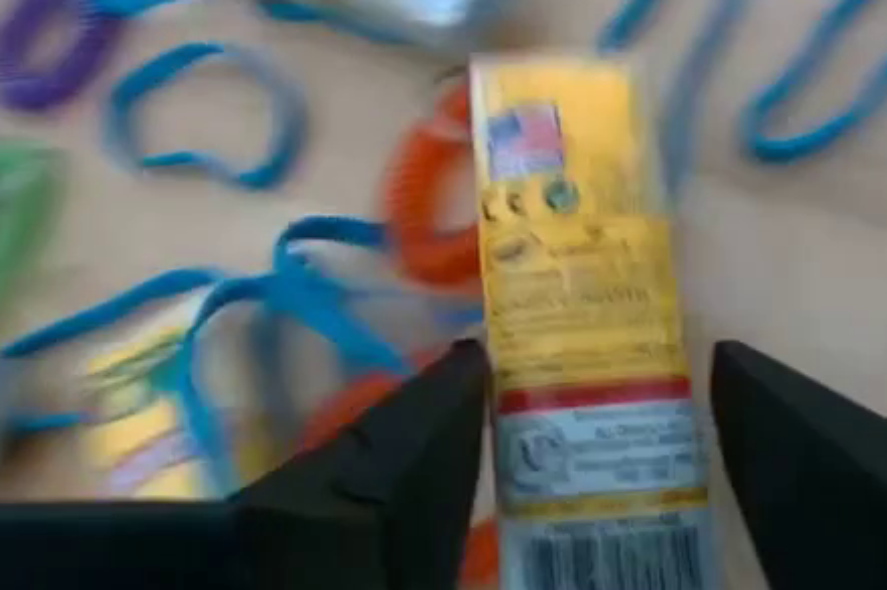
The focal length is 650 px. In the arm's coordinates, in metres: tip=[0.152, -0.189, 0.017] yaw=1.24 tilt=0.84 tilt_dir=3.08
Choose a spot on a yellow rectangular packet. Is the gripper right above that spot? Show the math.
Yellow rectangular packet: at (581, 325)
Where the gripper would land: (596, 367)
Error right in the picture ≈ 0.001 m
Error up in the picture ≈ 0.003 m
Picture right, in the arm's axes = (cos(yaw), sin(yaw)) = (cos(1.24), sin(1.24)) = (0.325, 0.946)
Picture up, in the arm's axes = (-sin(yaw), cos(yaw)) = (-0.946, 0.325)
Move = error right · picture right + error up · picture up = 0.001 · (0.325, 0.946) + 0.003 · (-0.946, 0.325) = (-0.003, 0.002) m
Target = tip + move = (0.152, -0.189) + (-0.003, 0.002) = (0.149, -0.187) m
Distance to move = √((-0.003)² + 0.002²) = 0.004 m
Lined up (within 0.02 m)? 0.004 < 0.02, so yes
